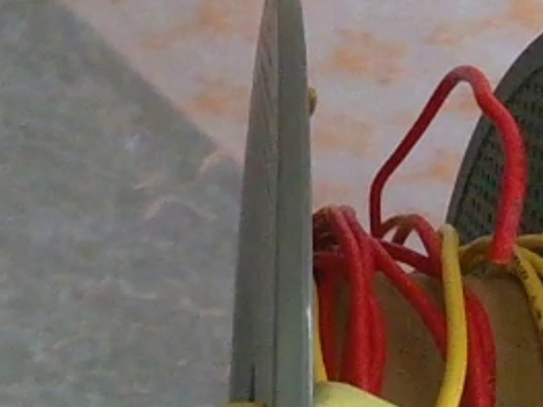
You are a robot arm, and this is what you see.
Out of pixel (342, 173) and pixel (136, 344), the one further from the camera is pixel (342, 173).
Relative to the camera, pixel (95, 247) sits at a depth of 54 cm.
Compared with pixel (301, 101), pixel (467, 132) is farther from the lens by 50 cm.
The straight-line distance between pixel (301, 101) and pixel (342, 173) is 58 cm.
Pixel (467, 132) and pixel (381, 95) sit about 7 cm from each other.
